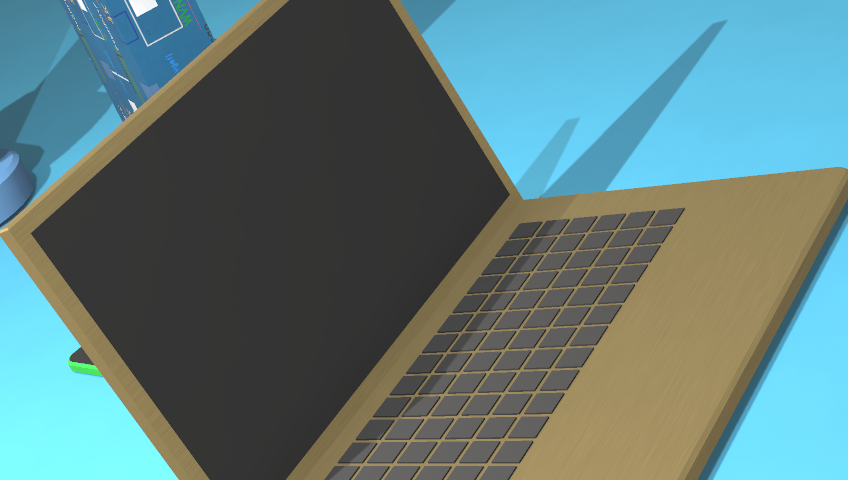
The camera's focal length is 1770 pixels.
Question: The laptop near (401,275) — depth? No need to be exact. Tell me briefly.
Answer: The laptop near (401,275) has a depth from the camera of 1.00 m.

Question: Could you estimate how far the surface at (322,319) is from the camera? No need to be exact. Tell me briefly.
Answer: The surface at (322,319) sits 0.94 m from the camera.

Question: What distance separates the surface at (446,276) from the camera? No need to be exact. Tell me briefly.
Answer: The z-distance from the camera to the surface at (446,276) is 1.03 m.

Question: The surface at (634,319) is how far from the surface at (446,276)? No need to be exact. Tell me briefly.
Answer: The distance separating the surface at (446,276) and the surface at (634,319) is roughly 0.15 m.

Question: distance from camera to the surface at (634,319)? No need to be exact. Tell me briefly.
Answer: From the viewpoint of this photo, the surface at (634,319) is 0.92 m away.

